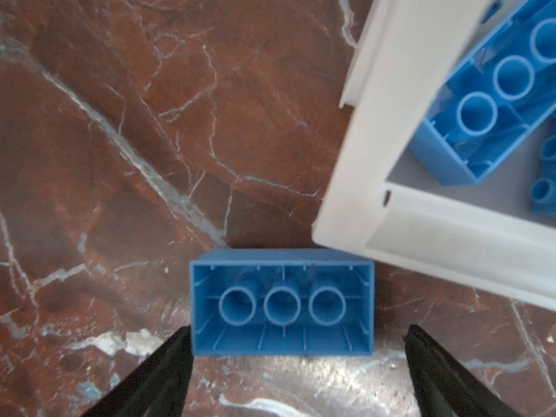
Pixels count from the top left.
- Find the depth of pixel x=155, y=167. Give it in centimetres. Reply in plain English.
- Pixel x=155, y=167 lies at roughly 10.9 cm from the camera.
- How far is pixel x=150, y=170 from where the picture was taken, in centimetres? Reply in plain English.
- Pixel x=150, y=170 lies at roughly 10.9 cm from the camera.
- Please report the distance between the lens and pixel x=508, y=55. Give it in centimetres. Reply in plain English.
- From the viewpoint of this photo, pixel x=508, y=55 is 7.5 cm away.
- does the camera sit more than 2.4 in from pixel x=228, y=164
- Yes
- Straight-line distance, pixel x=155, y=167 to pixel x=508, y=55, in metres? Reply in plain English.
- The 3D distance between pixel x=155, y=167 and pixel x=508, y=55 comes to 0.143 m.
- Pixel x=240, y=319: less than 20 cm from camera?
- Yes
